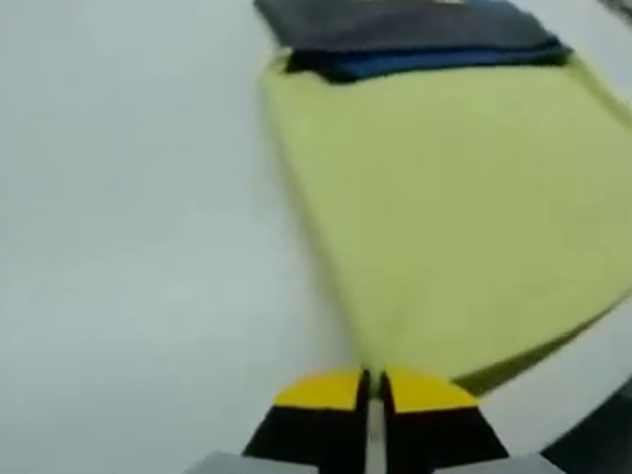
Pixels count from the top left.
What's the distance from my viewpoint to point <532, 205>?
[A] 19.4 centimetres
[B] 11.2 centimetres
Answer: A
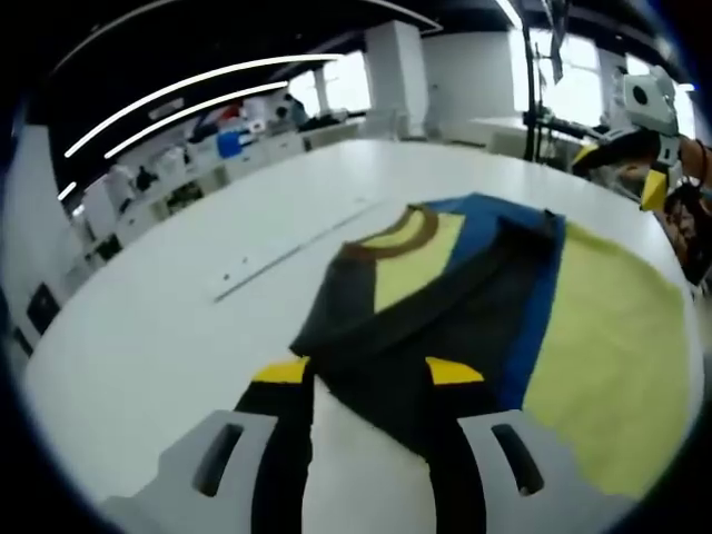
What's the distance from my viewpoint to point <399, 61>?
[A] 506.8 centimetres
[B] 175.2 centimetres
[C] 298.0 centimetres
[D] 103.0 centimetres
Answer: C
